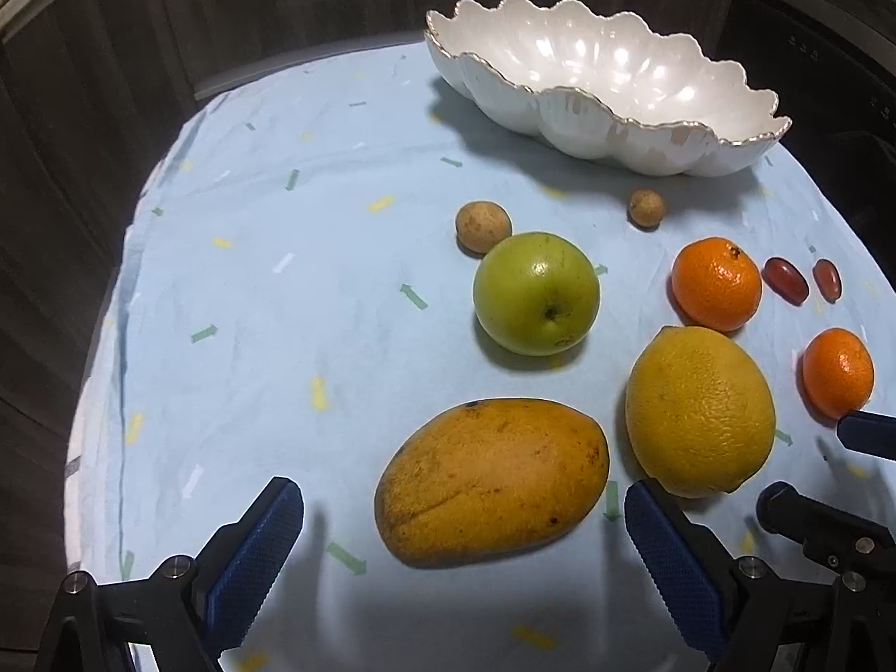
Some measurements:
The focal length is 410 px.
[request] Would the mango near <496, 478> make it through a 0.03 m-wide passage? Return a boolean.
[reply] False
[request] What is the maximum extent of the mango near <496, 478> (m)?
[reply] 0.072
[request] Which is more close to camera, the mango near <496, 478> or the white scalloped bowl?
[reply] mango
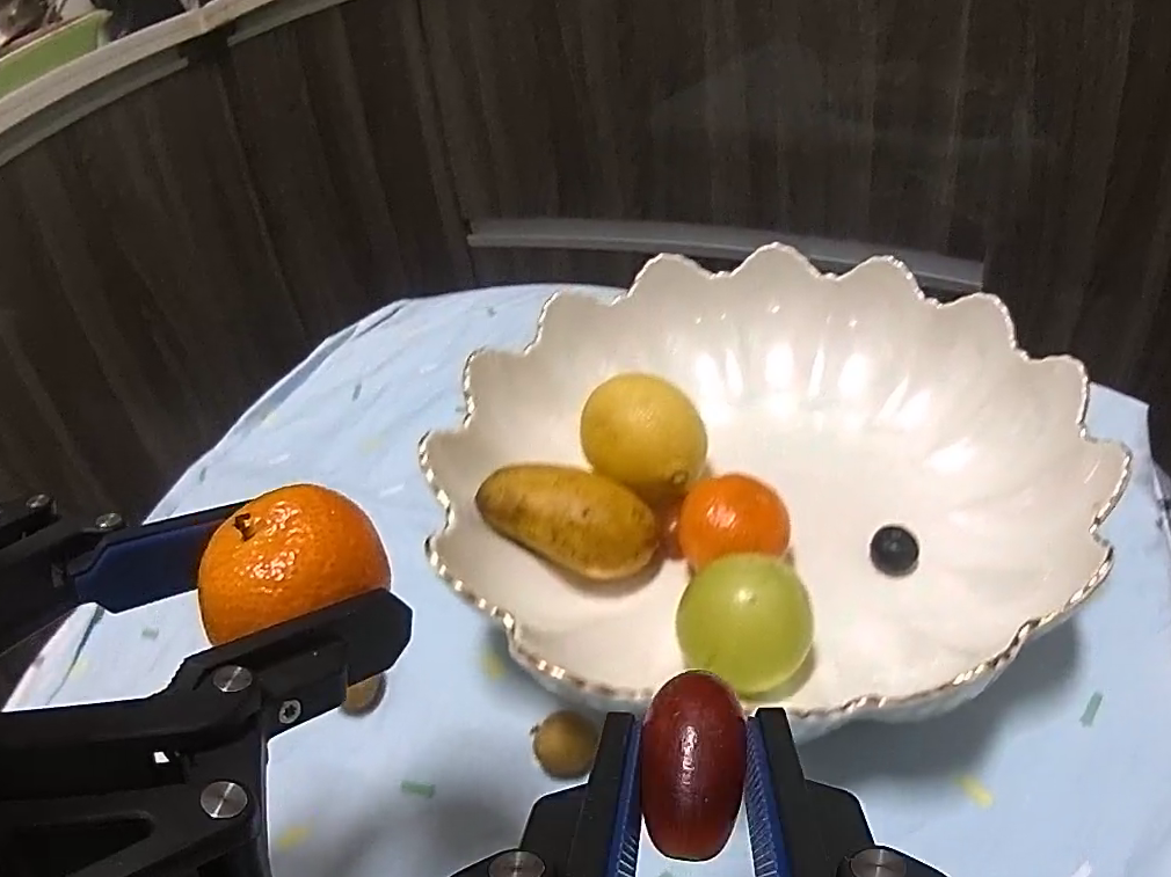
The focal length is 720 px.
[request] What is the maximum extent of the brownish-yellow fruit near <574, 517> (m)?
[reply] 0.075
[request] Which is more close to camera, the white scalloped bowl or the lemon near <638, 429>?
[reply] lemon
